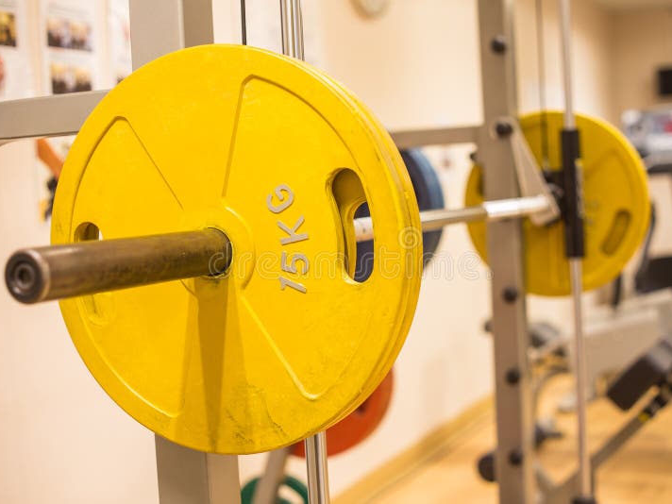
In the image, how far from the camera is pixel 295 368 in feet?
2.62

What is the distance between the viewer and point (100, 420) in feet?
6.02

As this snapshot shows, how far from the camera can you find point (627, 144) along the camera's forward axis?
75.6 inches

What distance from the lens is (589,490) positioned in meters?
1.83

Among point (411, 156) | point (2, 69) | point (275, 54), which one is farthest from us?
point (411, 156)

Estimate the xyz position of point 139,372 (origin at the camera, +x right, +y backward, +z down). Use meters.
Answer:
(-0.21, -0.88, 0.13)

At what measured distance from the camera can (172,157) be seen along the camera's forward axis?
0.84 meters

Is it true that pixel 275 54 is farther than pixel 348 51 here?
No

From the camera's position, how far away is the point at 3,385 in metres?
1.66

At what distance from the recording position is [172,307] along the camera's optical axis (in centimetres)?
86

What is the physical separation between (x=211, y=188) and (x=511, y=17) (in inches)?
50.6

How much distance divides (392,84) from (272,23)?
50.6 inches

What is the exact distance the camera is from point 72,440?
1807 millimetres

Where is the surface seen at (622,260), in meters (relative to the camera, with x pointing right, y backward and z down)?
(0.67, -1.89, 0.02)

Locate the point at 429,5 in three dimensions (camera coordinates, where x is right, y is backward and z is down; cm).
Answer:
(42, -359, -110)

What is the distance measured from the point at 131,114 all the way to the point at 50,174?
104 centimetres

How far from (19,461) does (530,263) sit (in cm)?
124

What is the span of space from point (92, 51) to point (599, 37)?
559 cm

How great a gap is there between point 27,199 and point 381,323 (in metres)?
1.23

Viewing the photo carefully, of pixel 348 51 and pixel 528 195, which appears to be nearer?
pixel 528 195

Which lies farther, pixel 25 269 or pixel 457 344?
pixel 457 344

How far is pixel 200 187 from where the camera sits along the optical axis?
0.83 meters

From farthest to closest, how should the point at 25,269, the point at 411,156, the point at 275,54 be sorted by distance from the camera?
the point at 411,156 → the point at 275,54 → the point at 25,269
